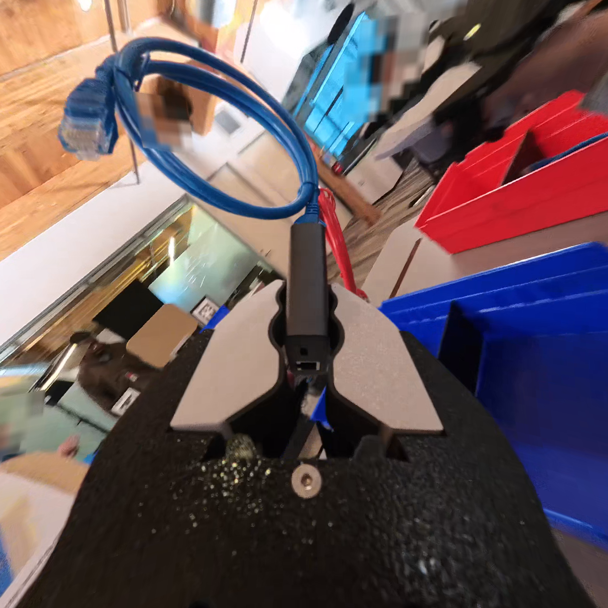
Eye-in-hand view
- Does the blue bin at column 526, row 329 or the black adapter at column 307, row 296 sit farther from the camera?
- the blue bin
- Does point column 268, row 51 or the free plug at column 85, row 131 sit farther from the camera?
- point column 268, row 51
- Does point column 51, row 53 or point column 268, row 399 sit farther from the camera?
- point column 51, row 53
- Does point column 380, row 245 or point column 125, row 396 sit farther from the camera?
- point column 380, row 245
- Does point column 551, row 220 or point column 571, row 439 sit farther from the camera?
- point column 551, row 220
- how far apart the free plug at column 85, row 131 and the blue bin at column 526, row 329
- 41.0 centimetres
